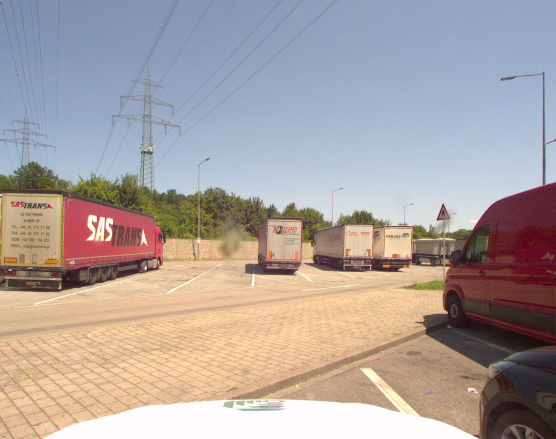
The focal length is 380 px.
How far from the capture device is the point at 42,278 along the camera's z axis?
47.0ft

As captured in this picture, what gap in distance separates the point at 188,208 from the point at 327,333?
48537mm

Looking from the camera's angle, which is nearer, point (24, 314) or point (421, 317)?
point (421, 317)

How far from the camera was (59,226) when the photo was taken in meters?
14.2

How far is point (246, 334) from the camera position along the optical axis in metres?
6.66

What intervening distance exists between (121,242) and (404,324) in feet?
56.9

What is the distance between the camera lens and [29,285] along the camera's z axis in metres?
14.4

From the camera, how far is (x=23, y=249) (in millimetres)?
14270

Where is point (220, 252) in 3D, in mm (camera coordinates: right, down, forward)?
(-7985, 4455, 50957)

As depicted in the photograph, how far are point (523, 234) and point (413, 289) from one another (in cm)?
927

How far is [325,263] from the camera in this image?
42.8 metres

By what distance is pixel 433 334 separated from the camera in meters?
7.42

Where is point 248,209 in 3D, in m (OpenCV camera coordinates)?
(-4.96, -1.40, 60.11)

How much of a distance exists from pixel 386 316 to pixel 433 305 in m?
2.48

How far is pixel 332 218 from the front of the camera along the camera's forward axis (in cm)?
6997

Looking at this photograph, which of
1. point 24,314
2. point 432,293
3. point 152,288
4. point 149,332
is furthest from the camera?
point 152,288

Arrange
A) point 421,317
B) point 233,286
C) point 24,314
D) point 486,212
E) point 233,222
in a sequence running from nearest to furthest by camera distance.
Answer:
1. point 486,212
2. point 421,317
3. point 24,314
4. point 233,286
5. point 233,222

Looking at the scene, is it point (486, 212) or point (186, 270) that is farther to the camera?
point (186, 270)

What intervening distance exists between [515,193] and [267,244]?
20.8 metres

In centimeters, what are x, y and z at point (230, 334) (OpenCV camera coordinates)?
(-87, 202, 656)

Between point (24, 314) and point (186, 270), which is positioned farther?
point (186, 270)

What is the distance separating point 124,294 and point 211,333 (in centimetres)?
926

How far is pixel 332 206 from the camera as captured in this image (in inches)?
2766
